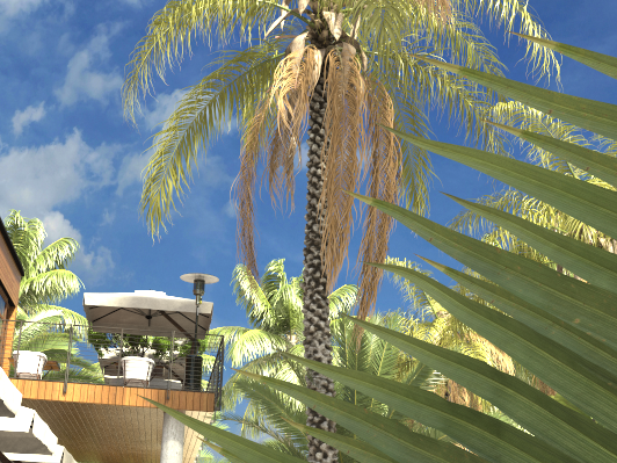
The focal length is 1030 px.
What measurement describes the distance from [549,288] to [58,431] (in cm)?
2144

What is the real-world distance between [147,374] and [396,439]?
725 inches

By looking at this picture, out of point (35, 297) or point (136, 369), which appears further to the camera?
point (35, 297)

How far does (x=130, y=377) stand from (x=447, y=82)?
7.59 meters

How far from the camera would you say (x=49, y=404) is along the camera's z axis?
56.1 ft

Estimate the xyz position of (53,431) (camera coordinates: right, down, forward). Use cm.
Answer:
(-526, 414, 2084)

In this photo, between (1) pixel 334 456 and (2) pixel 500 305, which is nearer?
(2) pixel 500 305

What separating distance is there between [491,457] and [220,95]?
55.5 feet

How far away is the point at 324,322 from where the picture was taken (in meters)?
14.3

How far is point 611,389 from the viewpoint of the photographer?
0.43 meters

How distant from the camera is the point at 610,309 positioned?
1.33 ft

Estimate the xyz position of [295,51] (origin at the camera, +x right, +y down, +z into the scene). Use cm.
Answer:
(-21, -265, 1529)

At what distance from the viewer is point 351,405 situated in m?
0.52

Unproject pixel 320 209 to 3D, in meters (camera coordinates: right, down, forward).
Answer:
(0.16, -0.31, 14.80)

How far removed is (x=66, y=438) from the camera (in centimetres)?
2198

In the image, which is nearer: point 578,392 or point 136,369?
point 578,392

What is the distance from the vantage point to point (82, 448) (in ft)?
78.7

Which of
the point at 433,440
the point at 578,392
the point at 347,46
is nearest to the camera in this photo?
the point at 578,392

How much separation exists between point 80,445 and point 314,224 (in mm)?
11244

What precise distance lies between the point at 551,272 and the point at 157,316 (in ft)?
65.1

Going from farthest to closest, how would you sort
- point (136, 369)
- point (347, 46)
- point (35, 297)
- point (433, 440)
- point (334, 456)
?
point (35, 297), point (136, 369), point (347, 46), point (334, 456), point (433, 440)

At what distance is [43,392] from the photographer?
657 inches

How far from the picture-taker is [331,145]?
13972mm
